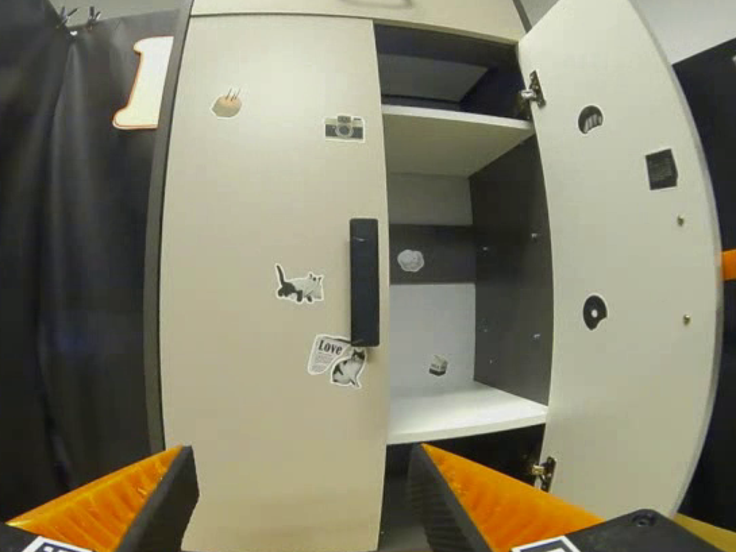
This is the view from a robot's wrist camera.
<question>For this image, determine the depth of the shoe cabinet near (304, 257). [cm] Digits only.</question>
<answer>47.0</answer>
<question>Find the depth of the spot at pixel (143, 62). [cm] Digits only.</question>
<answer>86.7</answer>
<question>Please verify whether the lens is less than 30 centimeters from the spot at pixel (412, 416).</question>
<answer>No</answer>
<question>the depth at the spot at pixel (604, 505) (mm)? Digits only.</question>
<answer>384</answer>
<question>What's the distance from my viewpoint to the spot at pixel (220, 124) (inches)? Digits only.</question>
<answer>18.0</answer>
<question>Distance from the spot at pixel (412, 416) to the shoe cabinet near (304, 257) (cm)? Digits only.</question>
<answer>32.2</answer>
